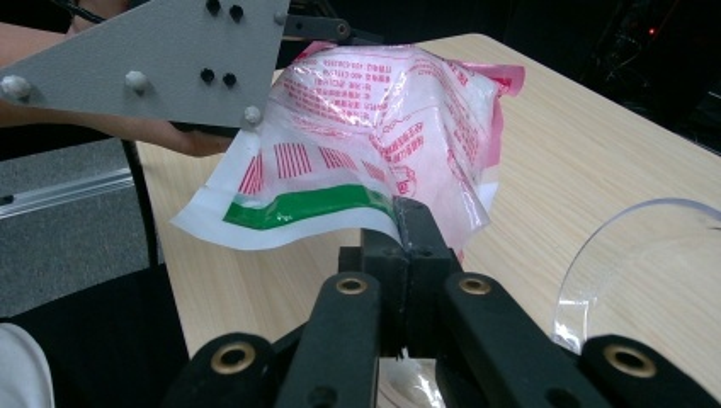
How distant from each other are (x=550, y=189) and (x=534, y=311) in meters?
0.153

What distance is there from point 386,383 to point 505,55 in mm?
574

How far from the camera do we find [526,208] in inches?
14.15

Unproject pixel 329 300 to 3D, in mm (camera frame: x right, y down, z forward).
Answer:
(-6, 18, 69)

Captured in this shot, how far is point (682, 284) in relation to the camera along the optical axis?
0.305 m

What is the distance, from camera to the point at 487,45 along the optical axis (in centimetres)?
64.3

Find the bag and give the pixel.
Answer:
(374, 145)

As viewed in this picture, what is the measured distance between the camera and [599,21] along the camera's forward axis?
52.49 inches

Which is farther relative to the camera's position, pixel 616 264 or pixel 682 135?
pixel 682 135

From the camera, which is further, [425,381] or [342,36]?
[425,381]

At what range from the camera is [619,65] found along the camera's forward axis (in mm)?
1669

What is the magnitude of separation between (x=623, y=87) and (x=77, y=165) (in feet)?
7.406

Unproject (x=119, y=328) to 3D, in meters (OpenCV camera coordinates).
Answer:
(-0.230, 0.120, 0.352)

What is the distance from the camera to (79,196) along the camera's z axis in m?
1.162

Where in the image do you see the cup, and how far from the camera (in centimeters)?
(645,272), 31.1 centimeters

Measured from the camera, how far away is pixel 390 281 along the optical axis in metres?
0.081

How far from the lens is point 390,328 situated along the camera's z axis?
0.083m

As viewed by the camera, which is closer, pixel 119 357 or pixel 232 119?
pixel 232 119

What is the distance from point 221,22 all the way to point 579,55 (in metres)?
1.664
